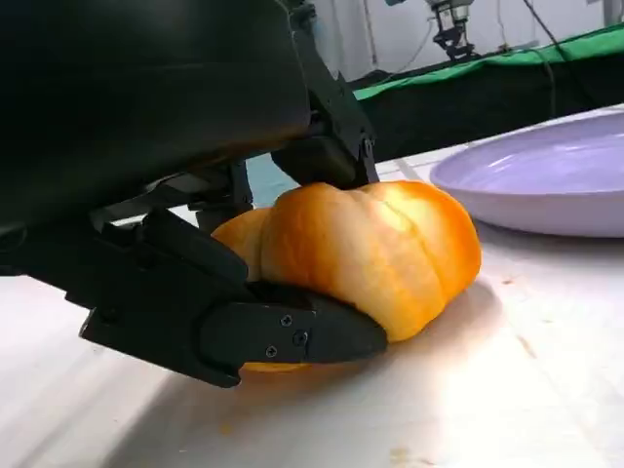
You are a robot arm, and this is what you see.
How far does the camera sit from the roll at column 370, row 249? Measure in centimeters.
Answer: I'd say 10.7 cm.
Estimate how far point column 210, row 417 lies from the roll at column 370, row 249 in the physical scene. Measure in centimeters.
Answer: Roughly 6.9 cm in a straight line.
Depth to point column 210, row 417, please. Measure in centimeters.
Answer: Estimated at 11.3 cm.
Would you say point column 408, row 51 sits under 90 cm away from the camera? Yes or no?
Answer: no
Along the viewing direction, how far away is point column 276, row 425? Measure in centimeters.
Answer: Approximately 10.4 cm.
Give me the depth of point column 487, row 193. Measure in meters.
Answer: 0.167 m from the camera.
